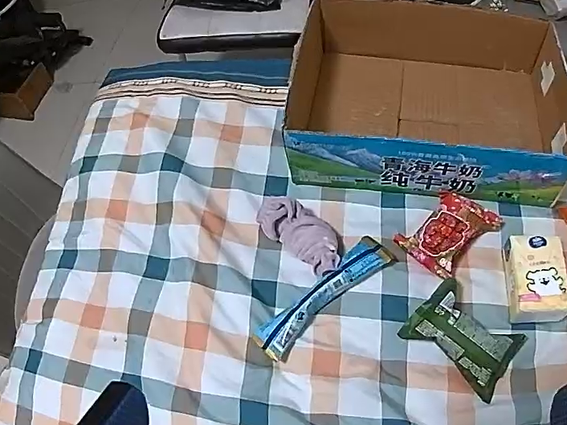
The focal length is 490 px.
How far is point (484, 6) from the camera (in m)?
1.176
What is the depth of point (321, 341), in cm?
50.6
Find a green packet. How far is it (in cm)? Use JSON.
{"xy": [462, 340], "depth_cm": 46.8}
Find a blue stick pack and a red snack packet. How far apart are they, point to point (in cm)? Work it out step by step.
Blue stick pack: at (324, 298), depth ≈ 51.5 cm
Red snack packet: at (448, 231), depth ≈ 54.6 cm
Offset across the image ≈ 15.5 cm
Depth offset = 54.6 - 51.5 = 3.1 cm
Straight-line distance = √(offset across the image² + depth offset²) = √(15.5² + 3.1²) = 15.8 cm
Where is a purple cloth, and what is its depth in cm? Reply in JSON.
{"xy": [299, 231], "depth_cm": 54.0}
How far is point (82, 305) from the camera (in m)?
0.520
